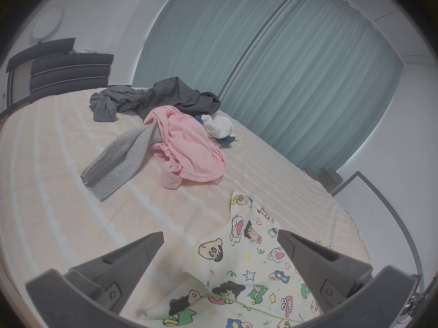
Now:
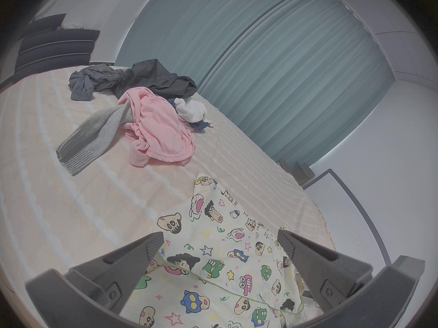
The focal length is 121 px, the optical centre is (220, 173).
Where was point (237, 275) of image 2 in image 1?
[279, 298]
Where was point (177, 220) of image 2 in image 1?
[219, 246]
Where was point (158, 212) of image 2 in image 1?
[197, 238]
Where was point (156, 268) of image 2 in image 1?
[199, 300]
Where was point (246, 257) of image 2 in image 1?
[287, 278]
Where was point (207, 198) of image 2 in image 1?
[246, 219]
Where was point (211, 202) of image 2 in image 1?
[249, 222]
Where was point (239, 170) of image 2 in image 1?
[270, 183]
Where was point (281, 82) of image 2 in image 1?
[297, 87]
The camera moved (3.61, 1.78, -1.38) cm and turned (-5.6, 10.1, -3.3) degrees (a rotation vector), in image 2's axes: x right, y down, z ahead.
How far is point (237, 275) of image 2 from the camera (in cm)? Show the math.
Same point in image 1: (279, 298)
Lens distortion: too large to triangulate
Depth by eye ≈ 21.7 cm
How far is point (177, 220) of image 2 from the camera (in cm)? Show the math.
Same point in image 1: (219, 246)
Lens distortion: too large to triangulate
Depth by eye ≈ 21.1 cm
